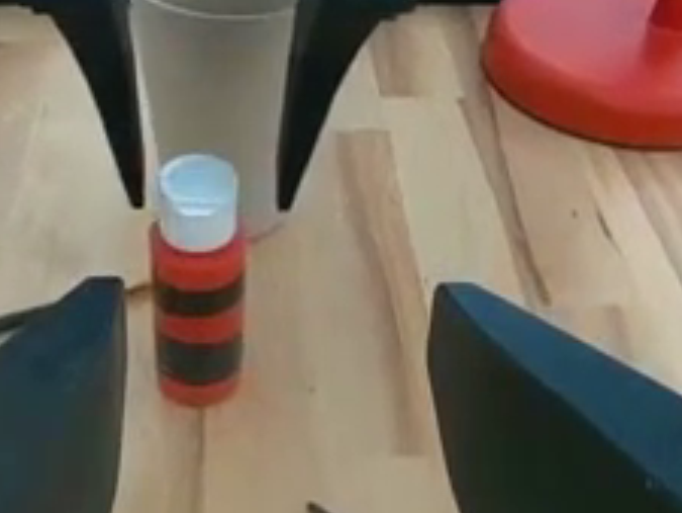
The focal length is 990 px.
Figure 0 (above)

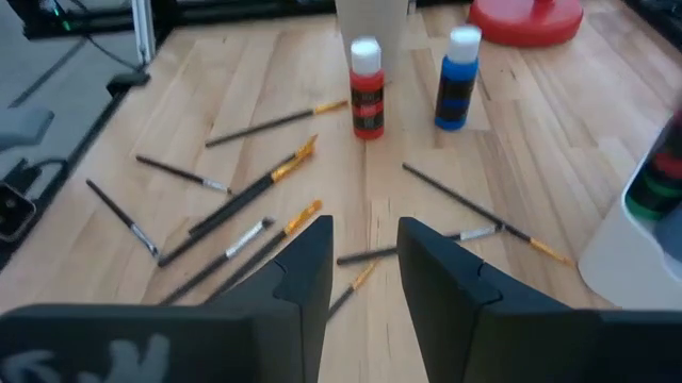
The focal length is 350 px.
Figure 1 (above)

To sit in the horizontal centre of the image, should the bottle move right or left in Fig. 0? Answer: right
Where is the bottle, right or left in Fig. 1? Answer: right
